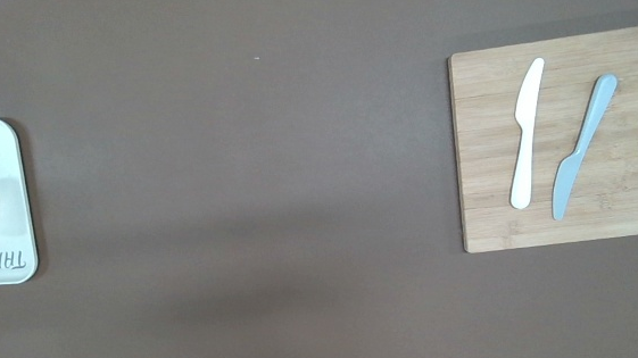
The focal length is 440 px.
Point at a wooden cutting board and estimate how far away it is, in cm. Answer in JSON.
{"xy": [626, 194], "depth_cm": 52.1}
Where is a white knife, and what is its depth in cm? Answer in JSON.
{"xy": [527, 101], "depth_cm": 50.9}
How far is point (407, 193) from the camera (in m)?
0.55
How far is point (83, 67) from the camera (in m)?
0.55
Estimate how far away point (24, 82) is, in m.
0.56
